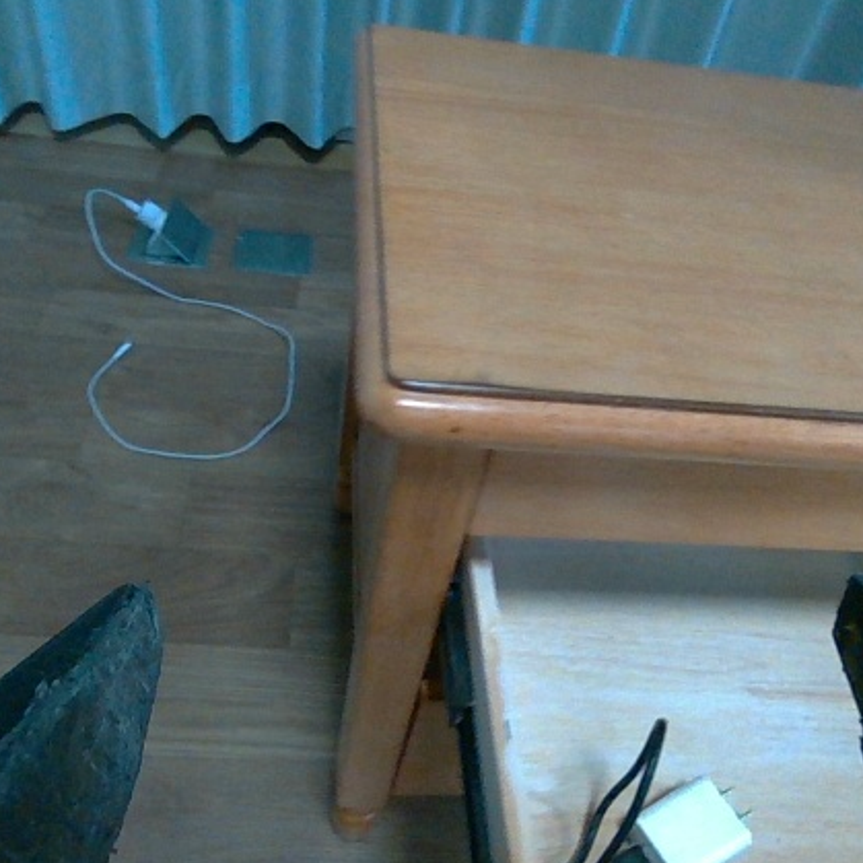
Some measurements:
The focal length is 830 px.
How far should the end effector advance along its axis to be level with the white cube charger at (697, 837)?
171 millimetres ahead.
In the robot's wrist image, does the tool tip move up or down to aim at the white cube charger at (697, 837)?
Down in the wrist-cam view.
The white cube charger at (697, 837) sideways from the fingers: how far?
About 132 millimetres right.
